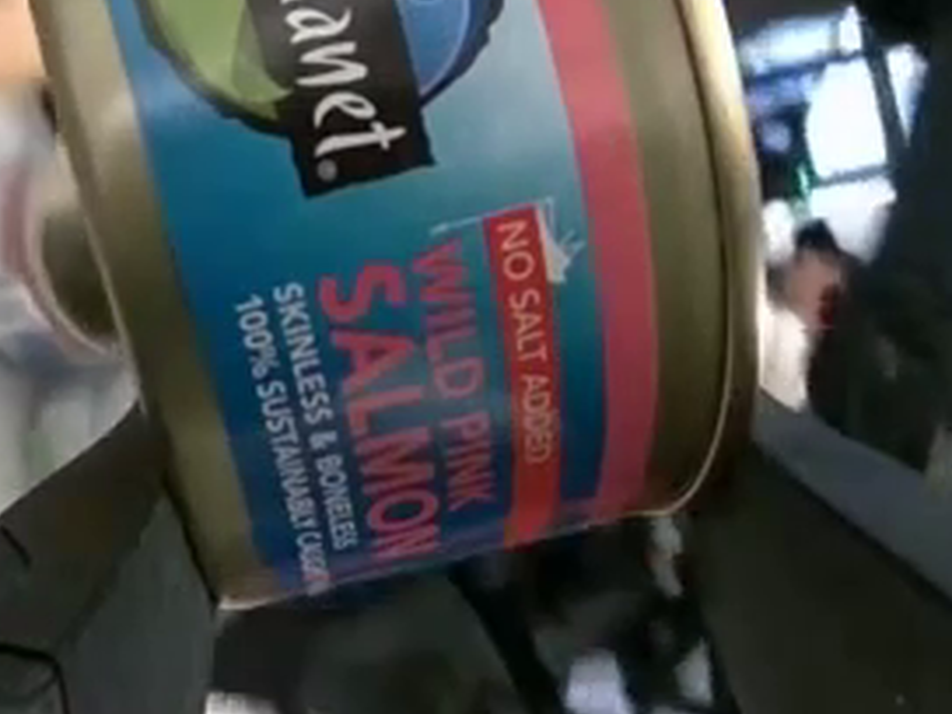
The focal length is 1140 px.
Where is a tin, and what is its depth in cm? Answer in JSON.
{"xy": [379, 15], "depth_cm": 7.2}
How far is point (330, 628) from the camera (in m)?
0.300
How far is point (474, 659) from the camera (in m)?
0.297
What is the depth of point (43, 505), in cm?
7.8
